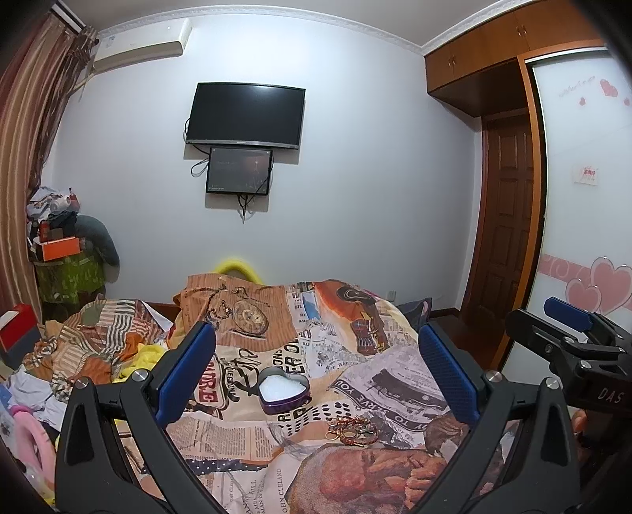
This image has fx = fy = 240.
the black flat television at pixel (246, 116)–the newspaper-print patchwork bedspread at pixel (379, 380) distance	1.5 metres
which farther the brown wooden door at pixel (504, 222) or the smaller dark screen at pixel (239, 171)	the brown wooden door
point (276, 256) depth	1.6 metres
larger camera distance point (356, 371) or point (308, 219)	point (308, 219)
